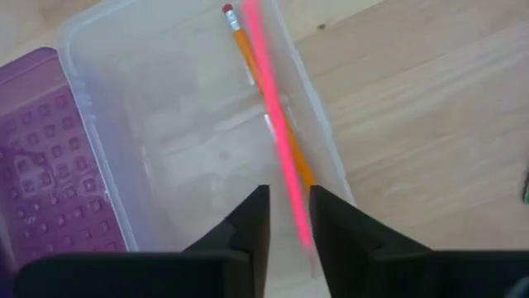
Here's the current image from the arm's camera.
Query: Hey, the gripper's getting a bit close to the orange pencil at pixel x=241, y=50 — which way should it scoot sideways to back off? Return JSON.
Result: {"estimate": "right"}
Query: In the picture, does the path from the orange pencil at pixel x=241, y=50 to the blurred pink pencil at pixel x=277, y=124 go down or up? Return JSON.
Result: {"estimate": "down"}
